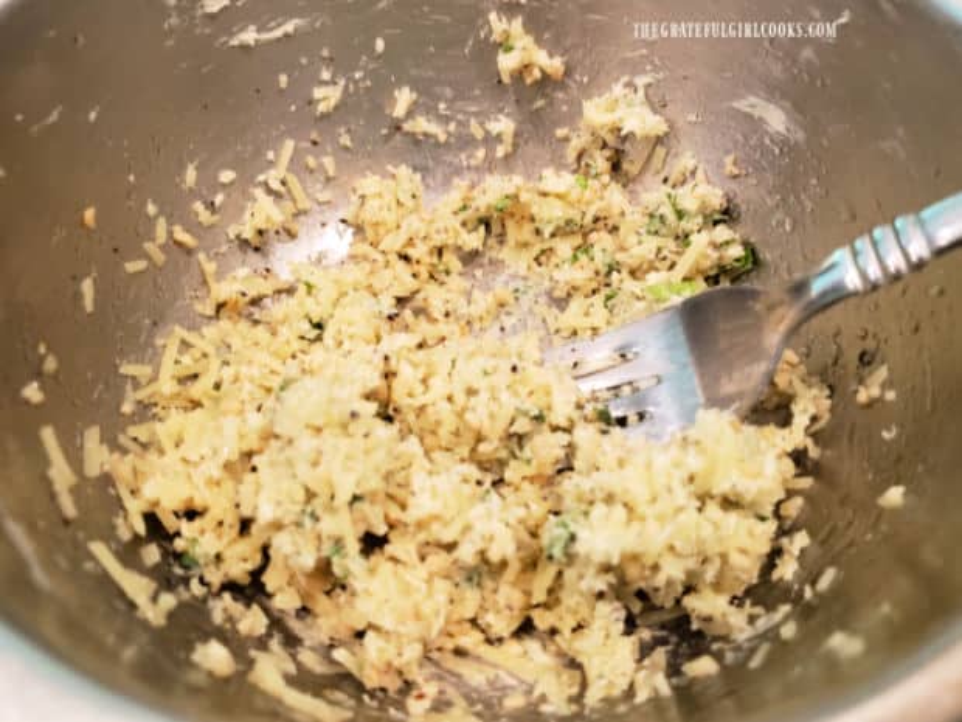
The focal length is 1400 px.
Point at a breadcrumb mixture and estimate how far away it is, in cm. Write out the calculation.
Location: (464, 432)
Edges: (67, 500), (824, 388)
Size in the image = sqrt((824 - 67)^2 + (500 - 388)^2) = 765 px
Actual size: about 14.4 cm
Depth = focal length * actual size / size in the image = 1400 * 14.4 / 765 = 26.4 cm
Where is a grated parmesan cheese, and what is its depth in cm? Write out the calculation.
Location: (135, 586)
Edges: (89, 542), (166, 617)
Size in the image = sqrt((166 - 89)^2 + (617 - 542)^2) = 107 px
Actual size: about 1.9 cm
Depth = focal length * actual size / size in the image = 1400 * 1.9 / 107 = 24.9 cm
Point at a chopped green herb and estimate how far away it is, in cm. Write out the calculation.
Location: (671, 289)
Edges: (646, 294), (700, 286)
Size in the image = sqrt((700 - 646)^2 + (294 - 286)^2) = 55 px
Actual size: about 1.1 cm
Depth = focal length * actual size / size in the image = 1400 * 1.1 / 55 = 28.0 cm
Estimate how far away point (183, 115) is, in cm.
29.1
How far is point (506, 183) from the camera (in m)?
0.311
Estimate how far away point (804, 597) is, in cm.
25.0
